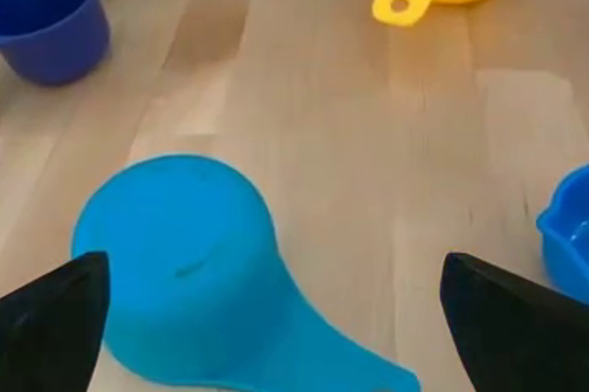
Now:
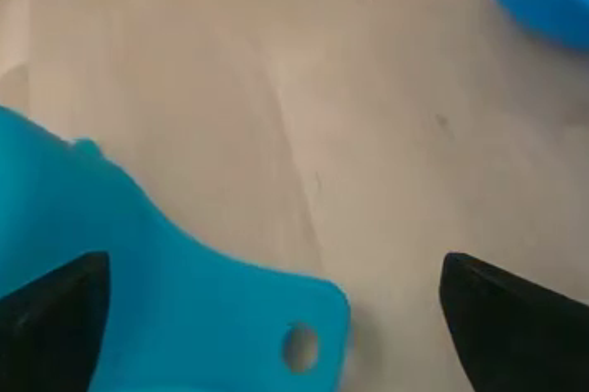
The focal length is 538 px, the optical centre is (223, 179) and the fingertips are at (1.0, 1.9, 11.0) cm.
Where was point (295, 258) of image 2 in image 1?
[380, 345]
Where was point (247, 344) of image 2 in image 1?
[343, 387]
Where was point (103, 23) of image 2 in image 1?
[280, 136]
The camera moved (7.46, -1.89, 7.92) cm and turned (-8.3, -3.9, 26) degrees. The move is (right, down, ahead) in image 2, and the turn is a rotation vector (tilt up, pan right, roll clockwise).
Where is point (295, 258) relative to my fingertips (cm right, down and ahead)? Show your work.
In image 1: (380, 345)
Lens distortion: small
Corrected for the turn = (380, 345) rotated by (8.3, 3.9, -26) degrees = (456, 176)
Parallax in x = 456 - 295 = 161 px
Pixels from centre = 456 - 223 = 233 px
Depth = (focal length · move right - pixels from centre · move ahead) / parallax = (538 · 7.46 - 233 · 7.92) / 161 = (4013.48 - 1845.36) / 161 = 2168.12 / 161 = 13.5 cm
Right of the camera = (x - centre x) · depth / focal length = (295 - 223) · 13.5 / 538 = 1.8 cm
Down from the camera = (y - centre y) · depth / focal length = (258 - 179) · 13.5 / 538 = 2.0 cm
Offset = (right, down, depth) - fingertips = (1.8, 2.0, 13.5) - (1.0, 1.9, 11.0) = (0.8, 0.1, 2.5) cm
Is that point where the fingertips would close? no
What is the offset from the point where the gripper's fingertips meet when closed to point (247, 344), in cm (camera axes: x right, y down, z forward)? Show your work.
In image 1: (343, 387)
Lens distortion: small
Corrected for the turn = (343, 387) rotated by (8.3, 3.9, -26) degrees = (437, 228)
Parallax in x = 437 - 247 = 190 px
Pixels from centre = 437 - 223 = 214 px
Depth = (focal length · move right - pixels from centre · move ahead) / parallax = (538 · 7.46 - 214 · 7.92) / 190 = (4013.48 - 1694.88) / 190 = 2318.6 / 190 = 12.2 cm
Right of the camera = (x - centre x) · depth / focal length = (247 - 223) · 12.2 / 538 = 0.5 cm
Down from the camera = (y - centre y) · depth / focal length = (344 - 179) · 12.2 / 538 = 3.7 cm
Offset = (right, down, depth) - fingertips = (0.5, 3.7, 12.2) - (1.0, 1.9, 11.0) = (-0.5, 1.8, 1.2) cm
Is that point where the fingertips would close? no
